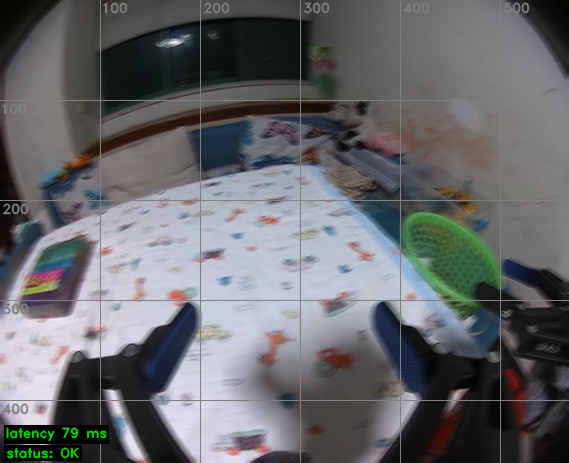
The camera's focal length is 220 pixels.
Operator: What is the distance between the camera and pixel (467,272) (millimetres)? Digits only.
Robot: 400
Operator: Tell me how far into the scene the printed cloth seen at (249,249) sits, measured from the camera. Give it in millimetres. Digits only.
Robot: 366
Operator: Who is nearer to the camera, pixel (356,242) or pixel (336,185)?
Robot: pixel (356,242)
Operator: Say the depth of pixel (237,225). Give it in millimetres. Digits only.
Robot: 416
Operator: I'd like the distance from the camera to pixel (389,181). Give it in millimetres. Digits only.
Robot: 1016
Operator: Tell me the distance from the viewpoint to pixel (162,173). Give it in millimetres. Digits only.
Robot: 1000
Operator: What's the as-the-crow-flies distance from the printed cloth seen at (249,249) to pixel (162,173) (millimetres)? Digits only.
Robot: 945
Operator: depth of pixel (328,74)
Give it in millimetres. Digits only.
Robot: 1298
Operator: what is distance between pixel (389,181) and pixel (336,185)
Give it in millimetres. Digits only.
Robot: 285
